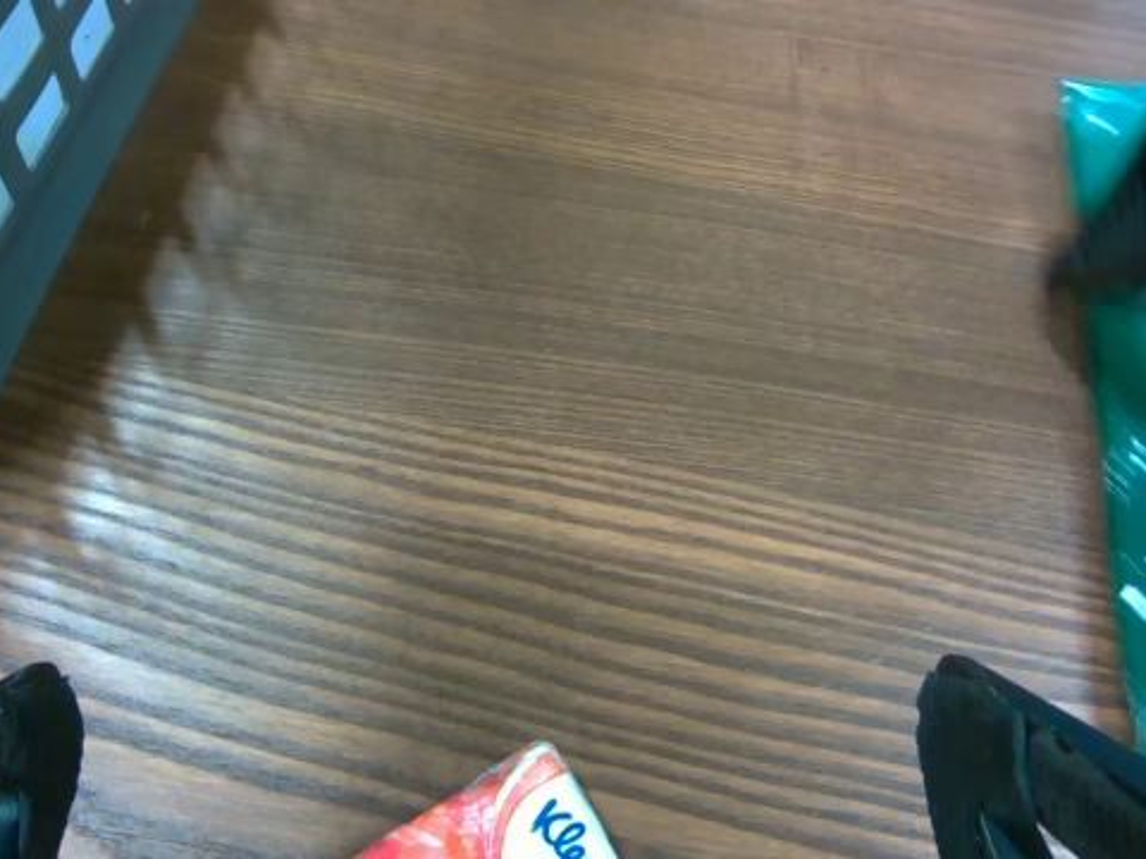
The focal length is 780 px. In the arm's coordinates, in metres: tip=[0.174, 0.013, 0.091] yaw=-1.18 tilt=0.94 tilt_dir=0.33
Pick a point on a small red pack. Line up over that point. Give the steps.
Small red pack: at (504, 819)
Going straight down, the gripper lands at: (479, 764)
Error right in the image ≈ 0.005 m
Error up in the image ≈ -0.011 m
Image right, in the arm's axes = (cos(yaw), sin(yaw)) = (cos(-1.18), sin(-1.18)) = (0.381, -0.925)
Image up, in the arm's axes = (-sin(yaw), cos(yaw)) = (0.925, 0.381)
Move = error right * image right + error up * image up = 0.005 * (0.381, -0.925) + (-0.011) * (0.925, 0.381) = (-0.008, -0.009) m
Target = tip + move = (0.174, 0.013) + (-0.008, -0.009) = (0.166, 0.004) m
Length of the move = sqrt((-0.008)^2 + (-0.009)^2) = 0.012 m
Lined up already (within 0.02 m)? 0.012 < 0.02, so yes
